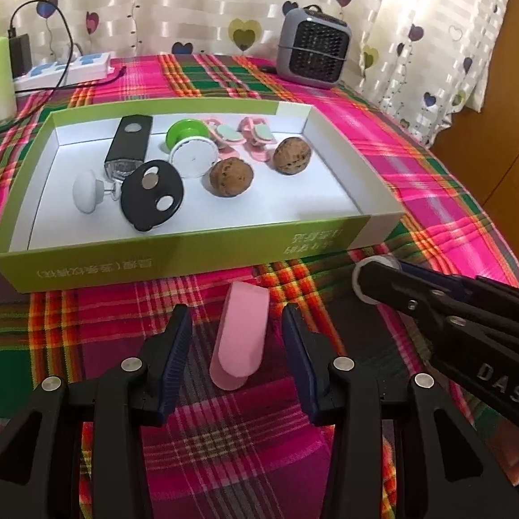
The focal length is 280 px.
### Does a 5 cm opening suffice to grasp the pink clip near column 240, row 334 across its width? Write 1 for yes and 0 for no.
1

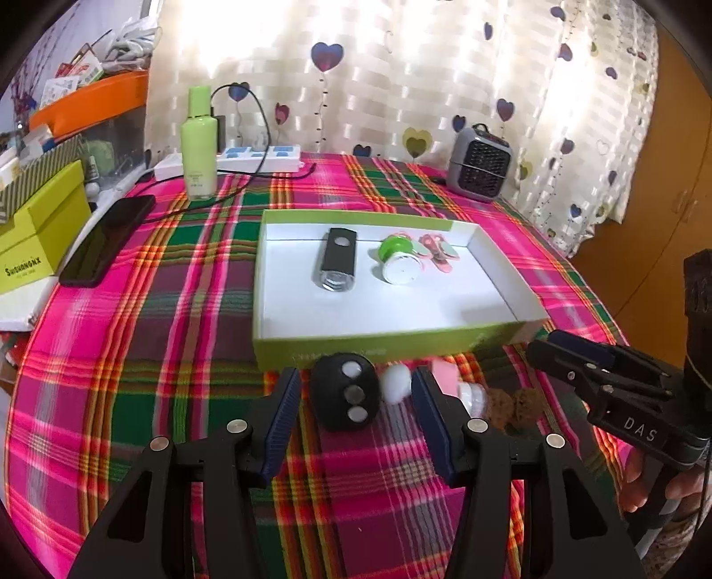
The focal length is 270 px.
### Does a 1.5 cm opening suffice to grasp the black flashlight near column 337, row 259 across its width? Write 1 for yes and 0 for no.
0

